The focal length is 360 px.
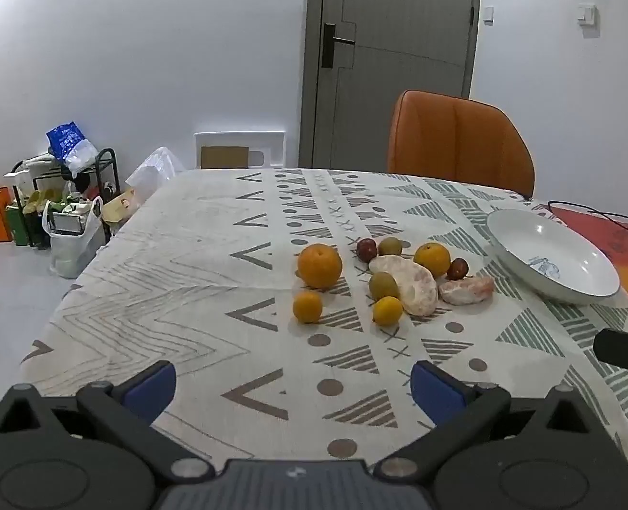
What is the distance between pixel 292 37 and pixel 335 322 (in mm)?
1639

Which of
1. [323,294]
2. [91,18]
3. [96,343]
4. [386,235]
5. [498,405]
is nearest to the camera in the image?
[498,405]

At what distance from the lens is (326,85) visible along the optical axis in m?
1.636

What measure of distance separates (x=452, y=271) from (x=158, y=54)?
175.5 cm

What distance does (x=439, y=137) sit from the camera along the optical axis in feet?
2.857

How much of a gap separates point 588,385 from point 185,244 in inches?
17.30

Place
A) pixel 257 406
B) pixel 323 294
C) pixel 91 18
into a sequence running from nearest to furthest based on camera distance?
pixel 257 406 → pixel 323 294 → pixel 91 18

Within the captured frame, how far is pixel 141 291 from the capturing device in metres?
0.307

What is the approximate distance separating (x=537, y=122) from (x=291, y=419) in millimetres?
1502

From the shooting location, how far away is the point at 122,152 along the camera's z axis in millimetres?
1681

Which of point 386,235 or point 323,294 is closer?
point 323,294

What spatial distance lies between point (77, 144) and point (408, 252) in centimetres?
182.9

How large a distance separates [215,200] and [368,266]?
0.249 metres

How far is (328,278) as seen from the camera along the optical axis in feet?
1.064

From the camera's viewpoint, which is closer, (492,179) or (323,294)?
(323,294)

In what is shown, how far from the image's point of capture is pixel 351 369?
0.253 metres

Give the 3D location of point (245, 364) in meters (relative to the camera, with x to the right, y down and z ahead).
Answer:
(-0.049, 0.079, 0.247)

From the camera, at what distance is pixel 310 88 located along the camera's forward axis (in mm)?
1637

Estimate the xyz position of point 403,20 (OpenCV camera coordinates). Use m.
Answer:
(0.462, -1.186, 1.475)

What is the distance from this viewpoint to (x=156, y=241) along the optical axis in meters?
0.384

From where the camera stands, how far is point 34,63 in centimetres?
131.0

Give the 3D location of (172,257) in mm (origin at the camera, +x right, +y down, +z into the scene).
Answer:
(-148, 1, 356)

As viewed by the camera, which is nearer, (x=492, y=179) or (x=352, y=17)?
(x=492, y=179)
